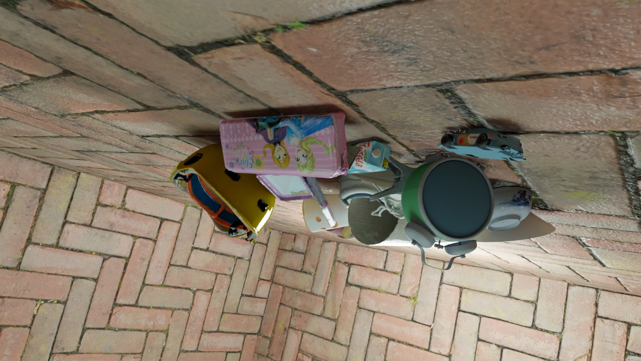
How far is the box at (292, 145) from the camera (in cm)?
66.9
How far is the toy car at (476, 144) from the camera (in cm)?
53.7
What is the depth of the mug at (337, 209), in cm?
102.6
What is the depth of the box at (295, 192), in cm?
81.3
